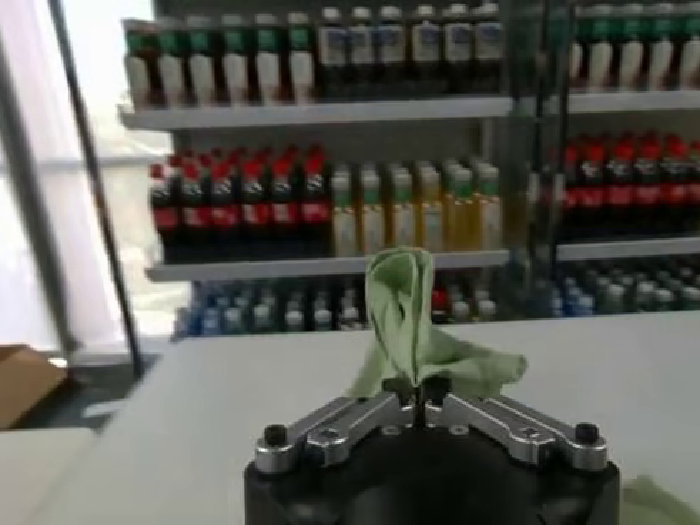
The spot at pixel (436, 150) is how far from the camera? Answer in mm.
approx. 1392 mm

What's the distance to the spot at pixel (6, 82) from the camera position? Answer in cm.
approx. 165.8 cm

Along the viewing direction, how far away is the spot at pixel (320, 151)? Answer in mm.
approx. 1262 mm

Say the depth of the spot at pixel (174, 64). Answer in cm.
approx. 107.0 cm

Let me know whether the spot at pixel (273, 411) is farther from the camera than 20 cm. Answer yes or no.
yes

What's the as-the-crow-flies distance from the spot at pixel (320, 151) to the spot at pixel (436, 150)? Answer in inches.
approx. 14.3 in

